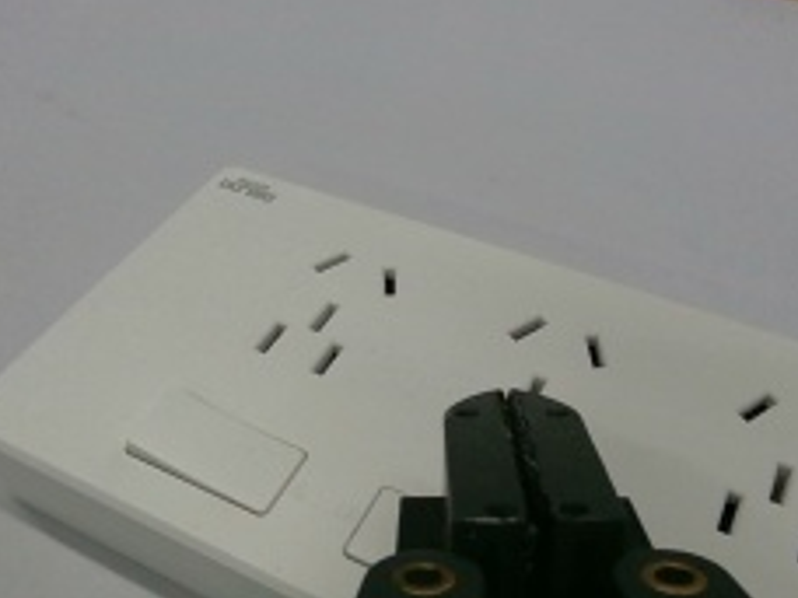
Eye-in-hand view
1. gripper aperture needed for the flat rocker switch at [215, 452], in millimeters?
14 millimeters.
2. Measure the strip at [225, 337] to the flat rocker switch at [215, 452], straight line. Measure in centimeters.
2.8 centimeters.
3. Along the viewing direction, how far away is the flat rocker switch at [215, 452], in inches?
5.1 inches.
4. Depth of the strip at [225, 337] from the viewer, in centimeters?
14.6 centimeters.
